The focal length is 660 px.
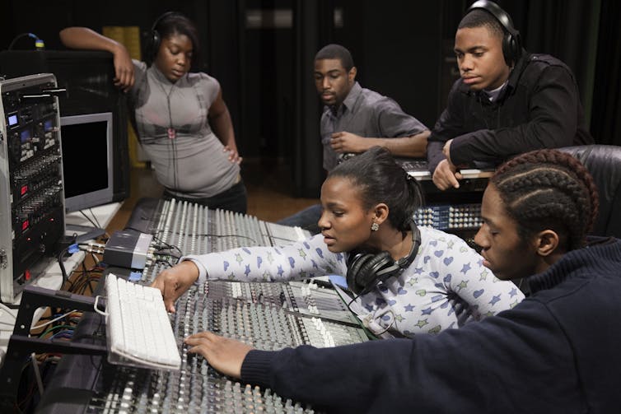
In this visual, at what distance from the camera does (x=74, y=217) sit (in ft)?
7.88

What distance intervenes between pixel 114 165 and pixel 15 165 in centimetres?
82

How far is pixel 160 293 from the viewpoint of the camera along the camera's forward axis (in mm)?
1320

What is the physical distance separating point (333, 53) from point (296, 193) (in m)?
3.16

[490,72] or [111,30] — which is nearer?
[490,72]

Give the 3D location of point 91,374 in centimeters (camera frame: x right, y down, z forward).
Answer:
(-35, 27, 107)

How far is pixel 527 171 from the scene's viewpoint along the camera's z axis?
1.18 meters

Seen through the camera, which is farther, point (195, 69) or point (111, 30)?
point (111, 30)

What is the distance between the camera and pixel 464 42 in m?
2.30

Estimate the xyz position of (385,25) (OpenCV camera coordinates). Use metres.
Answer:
(0.66, -1.60, 5.84)

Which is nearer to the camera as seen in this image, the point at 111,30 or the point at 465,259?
the point at 465,259

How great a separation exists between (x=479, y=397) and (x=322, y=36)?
16.5ft

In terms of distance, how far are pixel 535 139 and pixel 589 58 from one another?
318 centimetres

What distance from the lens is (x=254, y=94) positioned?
7.70 m

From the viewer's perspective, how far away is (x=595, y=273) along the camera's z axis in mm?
1037

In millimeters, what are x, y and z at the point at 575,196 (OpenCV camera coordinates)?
(450, -18, 1127)

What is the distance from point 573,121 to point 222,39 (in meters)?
5.50

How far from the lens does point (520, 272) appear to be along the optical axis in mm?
1176

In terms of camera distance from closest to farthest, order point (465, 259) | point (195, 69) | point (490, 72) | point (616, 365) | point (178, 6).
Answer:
1. point (616, 365)
2. point (465, 259)
3. point (490, 72)
4. point (195, 69)
5. point (178, 6)

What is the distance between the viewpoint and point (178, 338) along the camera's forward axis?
1244 millimetres

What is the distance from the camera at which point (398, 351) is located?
3.50 feet

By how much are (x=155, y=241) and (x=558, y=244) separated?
108 cm

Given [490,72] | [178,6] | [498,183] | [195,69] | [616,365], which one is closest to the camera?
[616,365]
